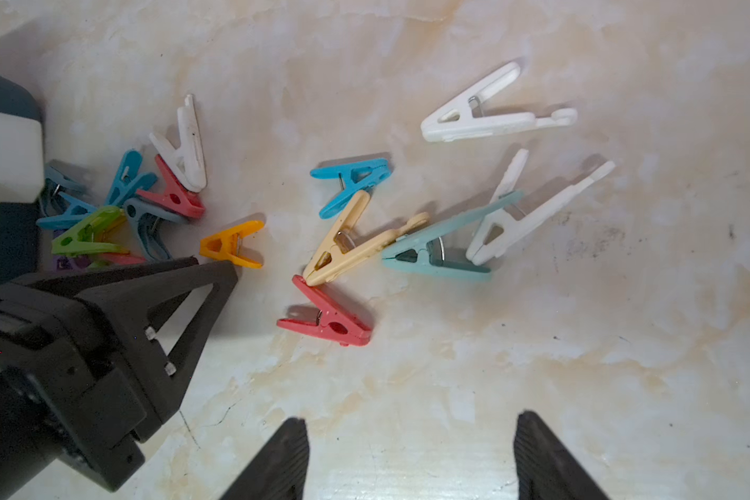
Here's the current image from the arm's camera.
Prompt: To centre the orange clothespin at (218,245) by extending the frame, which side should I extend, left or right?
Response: left

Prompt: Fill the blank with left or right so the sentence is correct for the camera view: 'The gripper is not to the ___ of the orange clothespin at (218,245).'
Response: left

